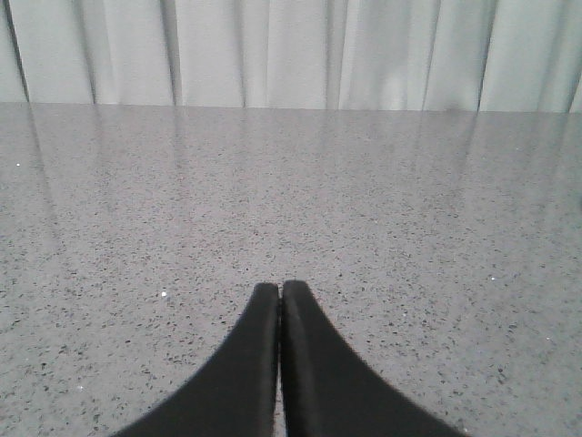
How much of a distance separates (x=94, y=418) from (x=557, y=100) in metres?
0.805

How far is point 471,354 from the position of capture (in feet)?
0.807

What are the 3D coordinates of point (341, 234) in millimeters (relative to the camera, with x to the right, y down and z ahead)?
(50, 29, 363)

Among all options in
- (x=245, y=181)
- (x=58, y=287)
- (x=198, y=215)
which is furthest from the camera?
(x=245, y=181)

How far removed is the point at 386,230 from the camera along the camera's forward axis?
36.9 cm

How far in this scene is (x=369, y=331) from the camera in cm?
26.1

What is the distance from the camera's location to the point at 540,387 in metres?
0.226

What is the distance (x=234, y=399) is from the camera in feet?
0.214

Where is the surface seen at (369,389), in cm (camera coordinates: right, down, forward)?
(1.4, 2.9, 6.8)

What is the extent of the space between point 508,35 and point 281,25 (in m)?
0.348

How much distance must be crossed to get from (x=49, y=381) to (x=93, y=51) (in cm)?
61.1

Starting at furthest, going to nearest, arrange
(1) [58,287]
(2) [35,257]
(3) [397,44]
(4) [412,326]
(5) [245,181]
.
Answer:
1. (3) [397,44]
2. (5) [245,181]
3. (2) [35,257]
4. (1) [58,287]
5. (4) [412,326]

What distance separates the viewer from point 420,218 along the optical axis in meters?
0.391

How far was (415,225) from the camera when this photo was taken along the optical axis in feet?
1.241

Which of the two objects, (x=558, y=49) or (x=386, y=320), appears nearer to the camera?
(x=386, y=320)

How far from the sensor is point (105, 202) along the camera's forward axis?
413 millimetres

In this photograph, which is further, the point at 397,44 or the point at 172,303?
the point at 397,44

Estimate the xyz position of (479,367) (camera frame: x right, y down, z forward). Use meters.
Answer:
(0.105, 0.089, 0.238)

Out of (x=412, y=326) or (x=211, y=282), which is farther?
(x=211, y=282)

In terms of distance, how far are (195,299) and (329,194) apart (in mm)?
193

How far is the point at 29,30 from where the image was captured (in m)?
0.692

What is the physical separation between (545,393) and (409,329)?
0.071m

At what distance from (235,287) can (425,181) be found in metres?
0.259
